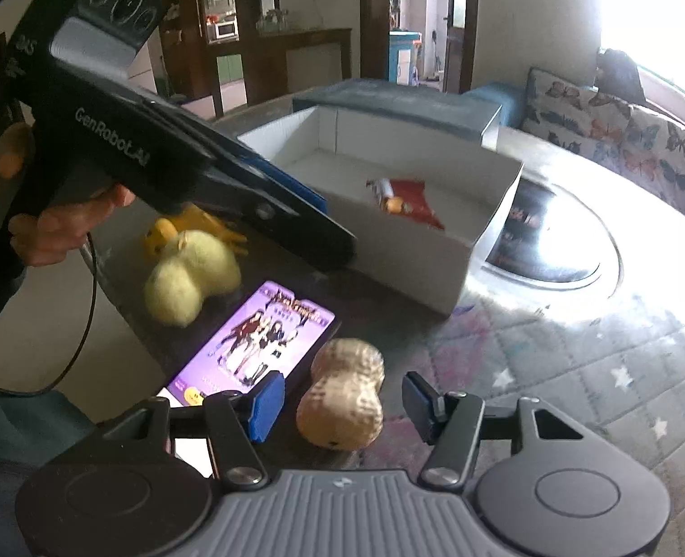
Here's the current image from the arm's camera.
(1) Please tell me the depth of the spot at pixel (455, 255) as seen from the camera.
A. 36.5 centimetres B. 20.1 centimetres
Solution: B
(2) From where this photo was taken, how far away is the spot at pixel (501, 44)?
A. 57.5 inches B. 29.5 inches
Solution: A
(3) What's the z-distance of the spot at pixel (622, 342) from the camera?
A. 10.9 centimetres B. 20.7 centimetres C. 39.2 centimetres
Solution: B
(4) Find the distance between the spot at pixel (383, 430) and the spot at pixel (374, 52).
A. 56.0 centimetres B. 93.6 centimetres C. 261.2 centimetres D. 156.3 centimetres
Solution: C
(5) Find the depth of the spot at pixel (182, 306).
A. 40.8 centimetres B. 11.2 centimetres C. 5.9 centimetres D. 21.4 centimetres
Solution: D
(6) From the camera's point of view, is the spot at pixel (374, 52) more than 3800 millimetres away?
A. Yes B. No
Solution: B
